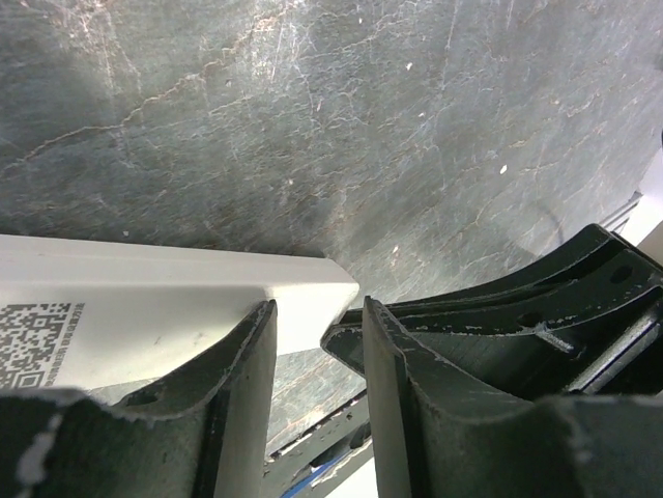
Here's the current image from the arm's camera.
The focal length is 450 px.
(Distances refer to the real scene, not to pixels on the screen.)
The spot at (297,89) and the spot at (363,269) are 11 centimeters apart.
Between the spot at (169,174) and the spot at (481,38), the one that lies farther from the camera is the spot at (481,38).
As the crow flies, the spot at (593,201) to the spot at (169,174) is 50 centimeters.
